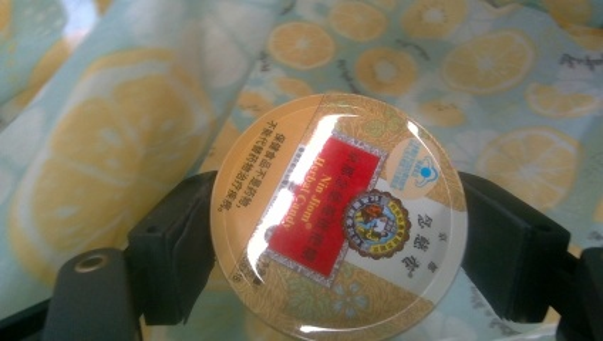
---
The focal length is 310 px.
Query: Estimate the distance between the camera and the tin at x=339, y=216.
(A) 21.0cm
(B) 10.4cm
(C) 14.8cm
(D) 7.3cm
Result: D
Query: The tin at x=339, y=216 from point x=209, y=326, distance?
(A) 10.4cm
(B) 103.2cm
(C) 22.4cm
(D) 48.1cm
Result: A
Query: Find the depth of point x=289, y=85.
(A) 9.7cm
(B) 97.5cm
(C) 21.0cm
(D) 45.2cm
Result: C
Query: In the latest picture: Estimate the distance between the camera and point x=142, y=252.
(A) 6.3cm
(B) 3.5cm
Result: A
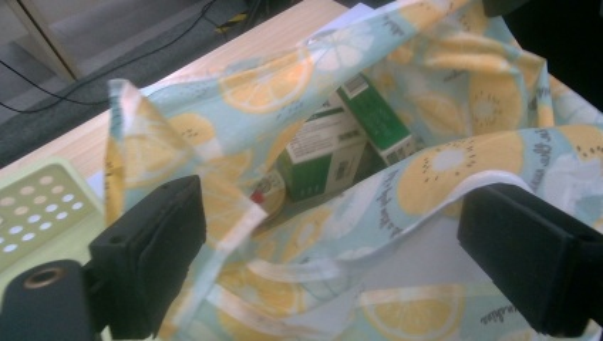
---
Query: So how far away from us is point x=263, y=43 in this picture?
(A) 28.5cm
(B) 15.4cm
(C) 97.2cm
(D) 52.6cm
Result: D
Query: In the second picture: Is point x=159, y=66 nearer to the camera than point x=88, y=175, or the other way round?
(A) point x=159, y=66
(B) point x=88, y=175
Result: B
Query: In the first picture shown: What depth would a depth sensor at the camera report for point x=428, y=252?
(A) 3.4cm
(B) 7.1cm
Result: B
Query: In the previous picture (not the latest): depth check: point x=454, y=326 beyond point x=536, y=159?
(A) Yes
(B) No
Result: B
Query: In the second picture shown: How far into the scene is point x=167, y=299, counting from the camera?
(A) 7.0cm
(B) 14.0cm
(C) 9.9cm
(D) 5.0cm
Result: A
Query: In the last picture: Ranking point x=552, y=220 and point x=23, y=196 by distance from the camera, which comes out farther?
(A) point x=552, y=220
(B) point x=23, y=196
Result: B
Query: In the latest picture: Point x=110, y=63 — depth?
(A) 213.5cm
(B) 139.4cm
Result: B
